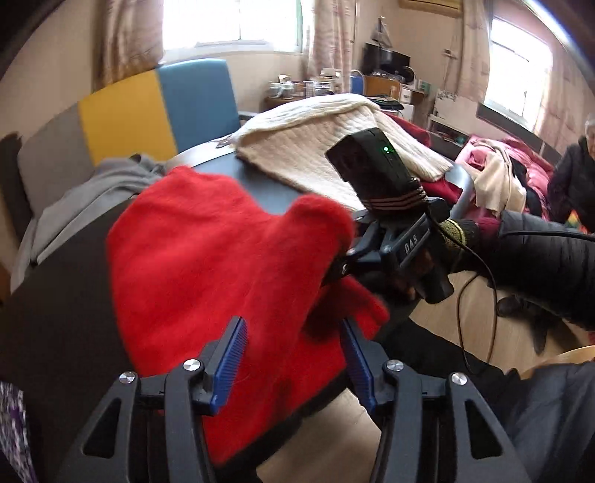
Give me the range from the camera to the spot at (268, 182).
approx. 44.3 centimetres
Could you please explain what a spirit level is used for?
A spirit level is used to check whether a surface is perfectly horizontal or vertical.
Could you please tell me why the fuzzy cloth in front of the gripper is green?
The fuzzy cloth in front of the gripper is actually red, not green.
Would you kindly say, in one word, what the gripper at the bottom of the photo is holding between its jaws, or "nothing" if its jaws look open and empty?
Nothing
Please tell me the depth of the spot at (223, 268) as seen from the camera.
approx. 22.1 centimetres
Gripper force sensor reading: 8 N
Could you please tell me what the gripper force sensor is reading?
The gripper force sensor is reading 8 N.
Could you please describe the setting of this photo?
It is an indoor room with bright windows, patterned curtains and a light wood-look floor.
